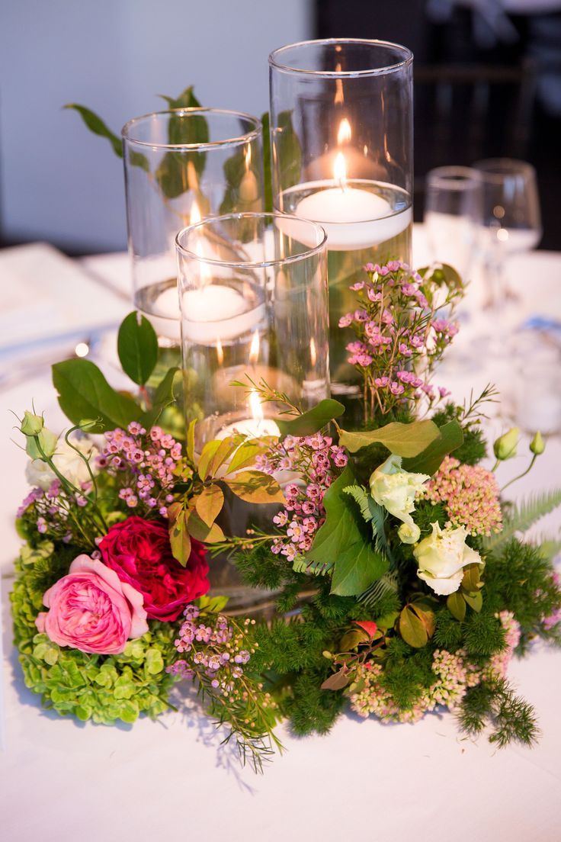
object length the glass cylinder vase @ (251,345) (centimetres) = 25
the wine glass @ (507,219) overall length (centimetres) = 17
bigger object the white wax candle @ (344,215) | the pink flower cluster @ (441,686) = pink flower cluster
